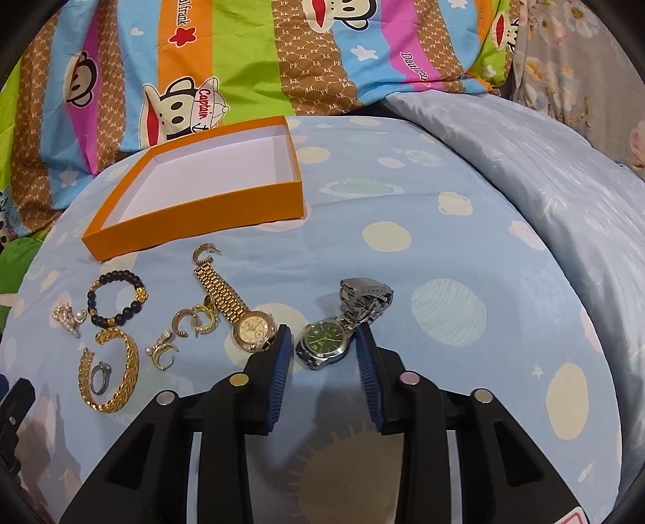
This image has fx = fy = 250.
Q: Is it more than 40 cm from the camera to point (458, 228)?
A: no
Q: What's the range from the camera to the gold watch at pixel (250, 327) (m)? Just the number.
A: 0.126
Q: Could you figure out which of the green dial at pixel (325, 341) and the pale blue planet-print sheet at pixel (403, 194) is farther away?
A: pale blue planet-print sheet
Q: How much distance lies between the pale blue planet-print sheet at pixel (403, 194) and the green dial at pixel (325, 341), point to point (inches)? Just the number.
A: 6.1
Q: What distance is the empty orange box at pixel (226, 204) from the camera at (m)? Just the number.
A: 0.165
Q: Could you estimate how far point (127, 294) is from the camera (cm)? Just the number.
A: 14.4
